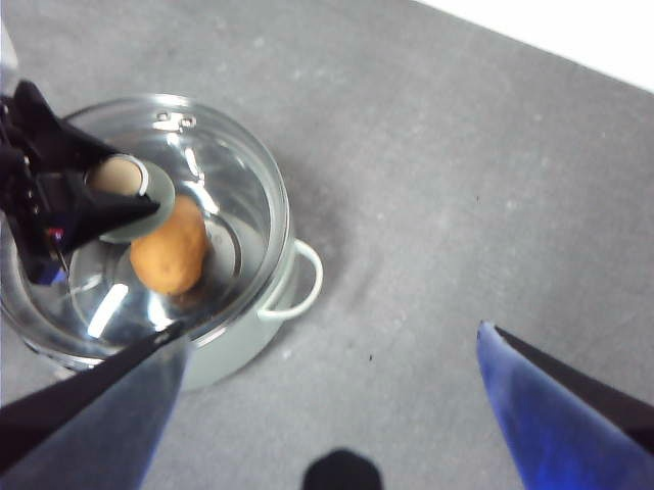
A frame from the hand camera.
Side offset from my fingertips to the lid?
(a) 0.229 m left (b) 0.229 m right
a
